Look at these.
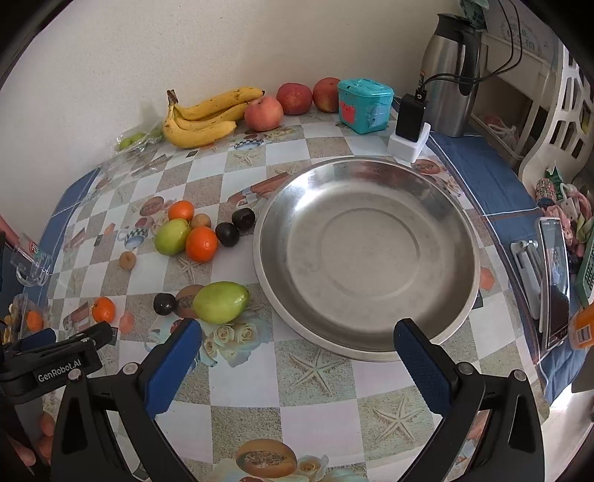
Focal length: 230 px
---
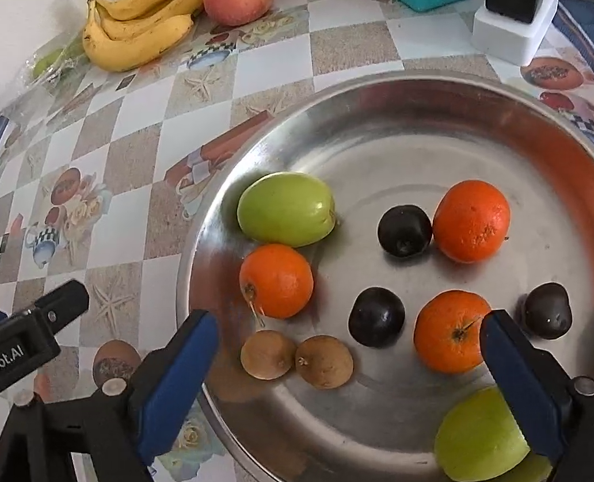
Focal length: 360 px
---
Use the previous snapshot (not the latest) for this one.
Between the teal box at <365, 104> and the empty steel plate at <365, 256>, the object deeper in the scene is the teal box.
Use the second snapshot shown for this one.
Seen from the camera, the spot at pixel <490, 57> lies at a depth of 204 millimetres.
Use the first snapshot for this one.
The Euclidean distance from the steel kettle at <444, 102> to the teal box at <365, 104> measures 194 millimetres.
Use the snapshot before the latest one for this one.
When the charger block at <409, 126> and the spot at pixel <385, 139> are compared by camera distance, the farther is the spot at pixel <385, 139>.
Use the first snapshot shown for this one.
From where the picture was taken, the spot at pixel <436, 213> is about 229 millimetres away.
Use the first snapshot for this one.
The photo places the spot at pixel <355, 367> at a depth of 174 millimetres.
